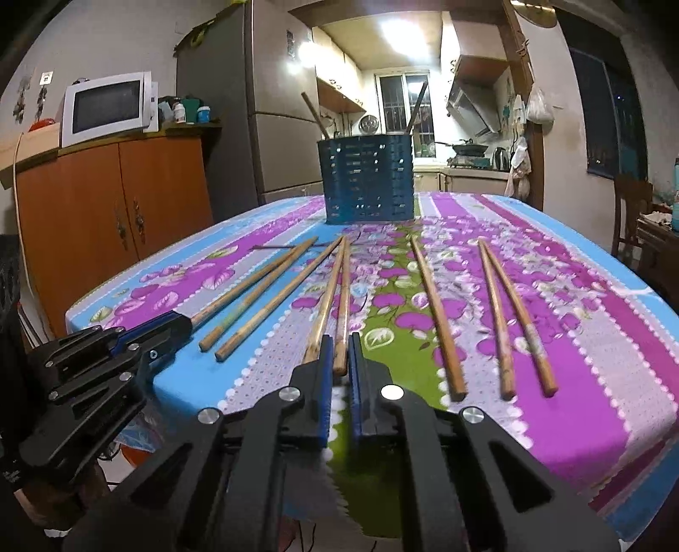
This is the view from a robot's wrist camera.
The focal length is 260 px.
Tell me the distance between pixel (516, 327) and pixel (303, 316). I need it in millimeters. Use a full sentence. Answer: In the real scene, pixel (516, 327) and pixel (303, 316) are separated by 143 mm, point to point.
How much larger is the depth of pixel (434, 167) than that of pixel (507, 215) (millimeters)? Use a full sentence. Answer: Depth-wise, pixel (434, 167) exceeds pixel (507, 215) by 2362 mm.
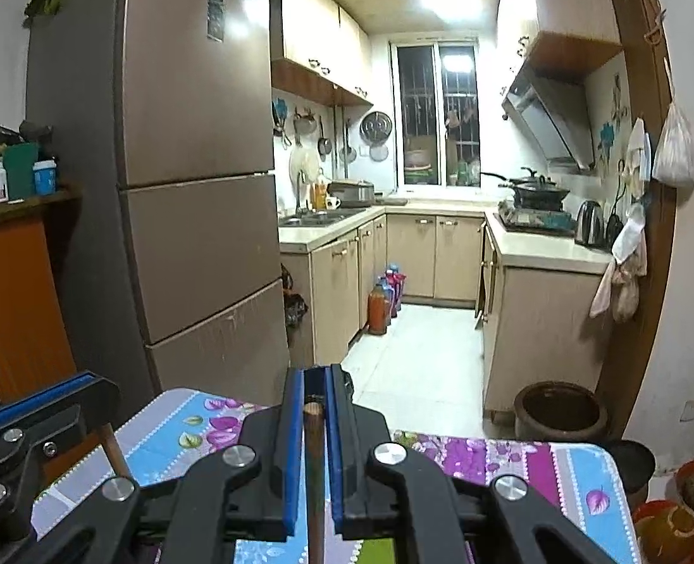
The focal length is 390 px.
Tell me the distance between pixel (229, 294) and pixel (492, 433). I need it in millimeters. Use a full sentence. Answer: In the real scene, pixel (229, 294) and pixel (492, 433) are separated by 1305 mm, point to point.
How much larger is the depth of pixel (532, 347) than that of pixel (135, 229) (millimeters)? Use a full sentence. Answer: Depth-wise, pixel (532, 347) exceeds pixel (135, 229) by 752 mm.
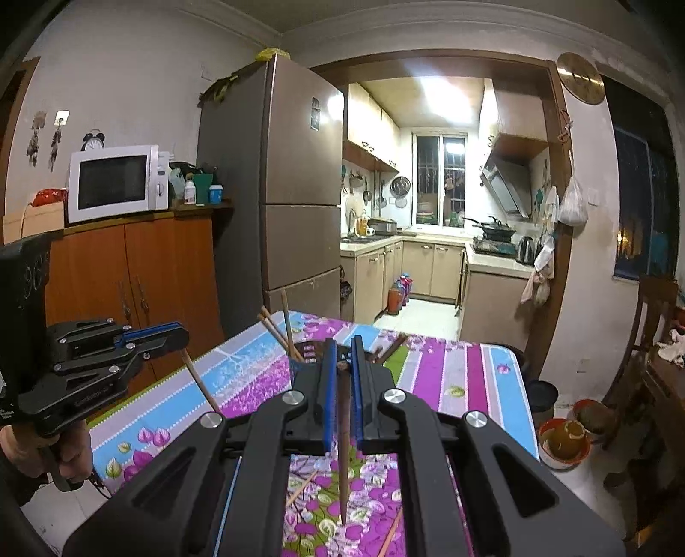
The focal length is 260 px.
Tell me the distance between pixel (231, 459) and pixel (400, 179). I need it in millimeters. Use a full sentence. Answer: In the real scene, pixel (231, 459) and pixel (400, 179) are separated by 3695 mm, point to point.
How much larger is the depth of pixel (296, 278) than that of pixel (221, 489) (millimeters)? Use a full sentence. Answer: Depth-wise, pixel (296, 278) exceeds pixel (221, 489) by 1116 mm.
